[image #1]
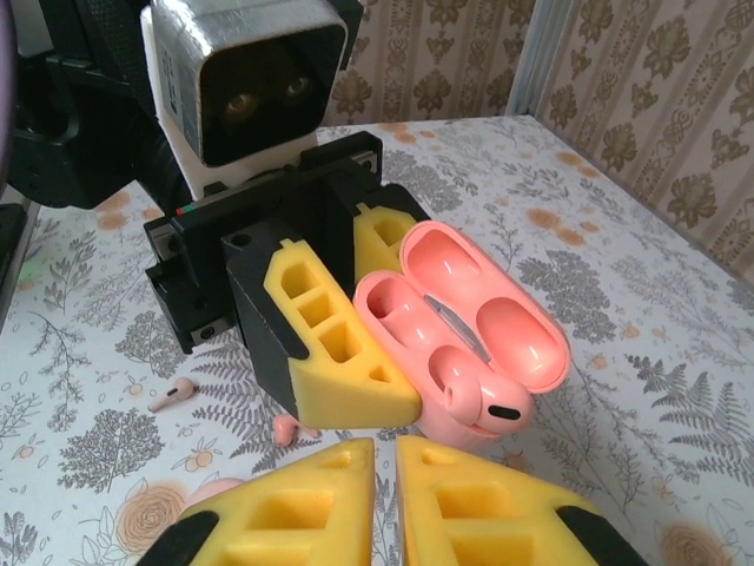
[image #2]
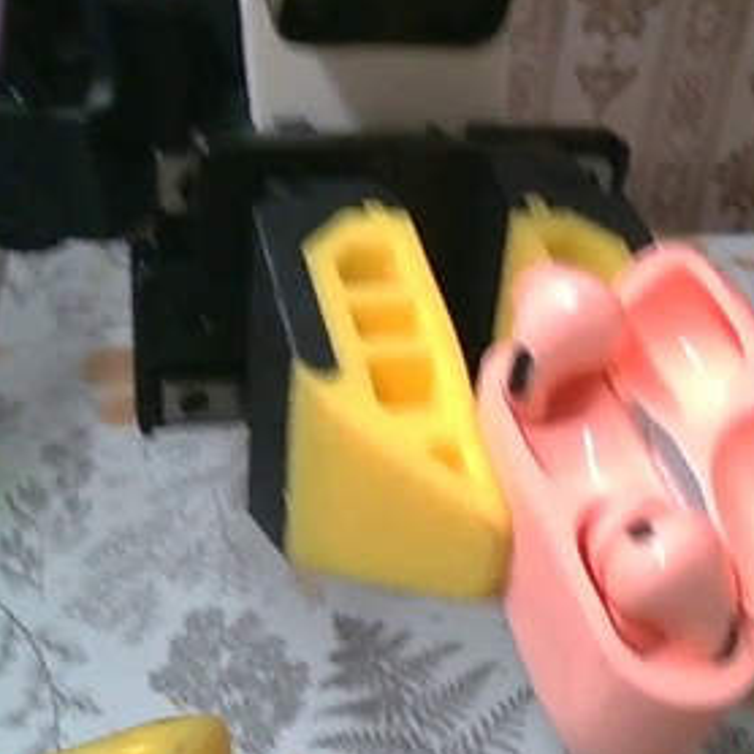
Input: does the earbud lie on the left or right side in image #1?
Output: left
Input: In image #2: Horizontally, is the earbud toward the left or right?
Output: right
